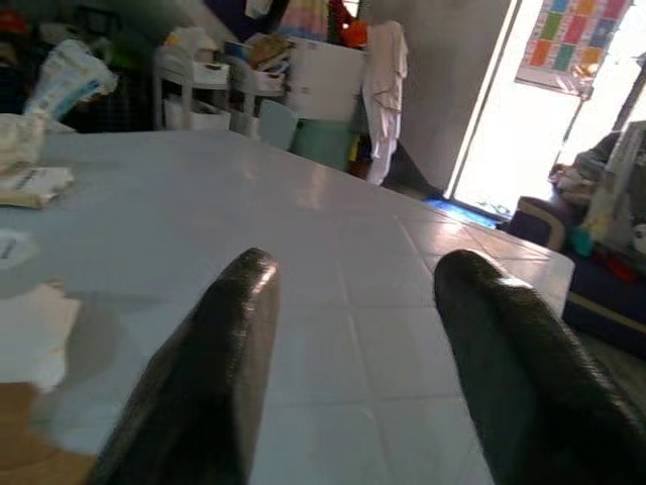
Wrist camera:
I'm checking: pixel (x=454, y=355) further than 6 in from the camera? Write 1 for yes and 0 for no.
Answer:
0
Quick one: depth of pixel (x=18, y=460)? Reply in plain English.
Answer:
Pixel (x=18, y=460) sits about 7.6 in away.
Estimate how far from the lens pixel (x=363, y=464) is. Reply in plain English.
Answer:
Estimated at 9.4 in.
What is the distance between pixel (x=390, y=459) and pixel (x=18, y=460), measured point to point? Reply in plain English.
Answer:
I'd say 7.5 in.
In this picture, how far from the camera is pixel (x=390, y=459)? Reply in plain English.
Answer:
Close to 9.6 in.
